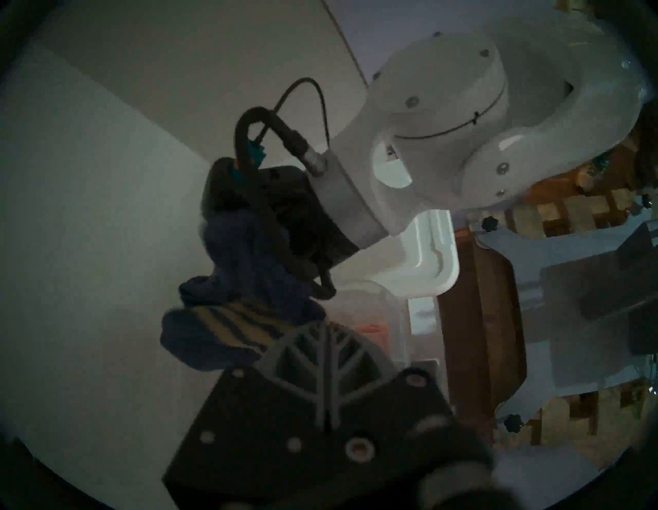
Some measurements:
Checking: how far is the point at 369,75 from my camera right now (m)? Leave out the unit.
0.511
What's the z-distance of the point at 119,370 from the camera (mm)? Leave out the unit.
431
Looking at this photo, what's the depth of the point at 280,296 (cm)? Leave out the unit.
17.2
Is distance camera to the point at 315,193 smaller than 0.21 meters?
yes
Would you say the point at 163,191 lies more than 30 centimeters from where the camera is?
yes
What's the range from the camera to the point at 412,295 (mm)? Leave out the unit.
430
